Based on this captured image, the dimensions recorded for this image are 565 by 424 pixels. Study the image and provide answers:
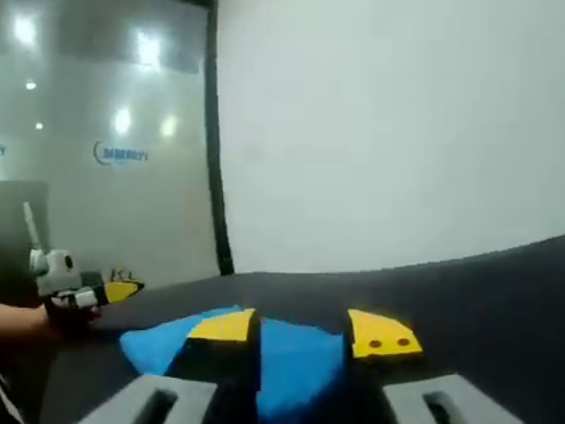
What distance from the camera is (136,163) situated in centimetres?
104.4

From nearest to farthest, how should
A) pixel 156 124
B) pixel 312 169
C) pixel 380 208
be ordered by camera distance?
1. pixel 380 208
2. pixel 312 169
3. pixel 156 124

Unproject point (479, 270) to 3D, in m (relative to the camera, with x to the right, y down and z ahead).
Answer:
(0.316, 0.104, 0.365)

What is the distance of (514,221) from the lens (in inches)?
16.22

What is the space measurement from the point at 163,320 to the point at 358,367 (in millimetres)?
467

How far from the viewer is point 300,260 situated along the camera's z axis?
0.899 meters

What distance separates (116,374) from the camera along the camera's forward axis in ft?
0.685

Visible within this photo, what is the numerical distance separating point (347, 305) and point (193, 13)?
1676 millimetres

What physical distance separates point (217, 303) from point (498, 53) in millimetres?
808

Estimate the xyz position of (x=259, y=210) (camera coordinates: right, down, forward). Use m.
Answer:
(-0.086, -0.005, 1.043)

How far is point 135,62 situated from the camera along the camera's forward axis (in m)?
1.050

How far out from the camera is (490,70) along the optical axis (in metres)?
0.402

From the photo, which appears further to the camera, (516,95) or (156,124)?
(156,124)

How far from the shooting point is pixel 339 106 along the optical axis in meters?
0.727

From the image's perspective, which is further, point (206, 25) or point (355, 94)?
point (206, 25)

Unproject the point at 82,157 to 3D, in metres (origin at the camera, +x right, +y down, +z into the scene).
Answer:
(-0.806, -0.190, 0.891)

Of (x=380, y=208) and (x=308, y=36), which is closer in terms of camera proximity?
(x=380, y=208)

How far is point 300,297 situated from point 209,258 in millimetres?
785

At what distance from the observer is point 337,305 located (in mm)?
413

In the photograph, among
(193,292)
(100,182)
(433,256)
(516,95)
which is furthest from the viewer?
(100,182)

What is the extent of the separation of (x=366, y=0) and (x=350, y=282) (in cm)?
76.6

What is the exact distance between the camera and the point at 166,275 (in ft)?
3.538

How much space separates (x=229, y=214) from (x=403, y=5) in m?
1.031
